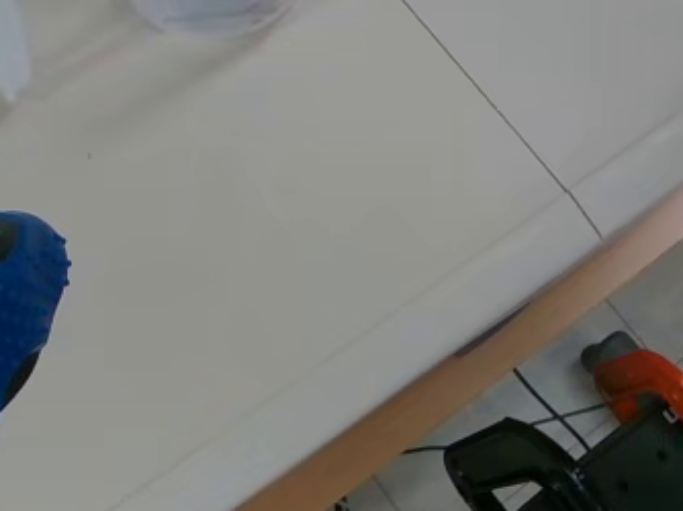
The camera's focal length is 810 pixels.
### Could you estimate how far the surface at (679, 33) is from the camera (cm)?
31.4 cm.

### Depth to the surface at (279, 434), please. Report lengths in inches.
10.4 in.

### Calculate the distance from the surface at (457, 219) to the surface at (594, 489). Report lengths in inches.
9.5 in.

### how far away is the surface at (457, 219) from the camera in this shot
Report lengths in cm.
28.8 cm.

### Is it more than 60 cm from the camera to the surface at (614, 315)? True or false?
True.

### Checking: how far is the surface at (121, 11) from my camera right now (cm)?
30.6 cm.

